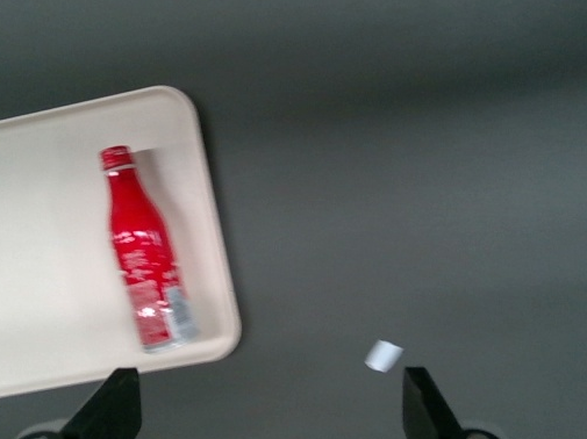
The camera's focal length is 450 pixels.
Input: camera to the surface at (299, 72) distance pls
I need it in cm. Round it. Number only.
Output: 43
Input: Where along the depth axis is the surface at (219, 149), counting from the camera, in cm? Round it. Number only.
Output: 44
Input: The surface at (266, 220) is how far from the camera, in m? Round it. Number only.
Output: 0.44
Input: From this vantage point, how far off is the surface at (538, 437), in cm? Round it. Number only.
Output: 43
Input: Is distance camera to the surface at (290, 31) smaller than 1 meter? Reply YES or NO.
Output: YES.
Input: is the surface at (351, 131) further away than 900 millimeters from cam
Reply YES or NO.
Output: NO.
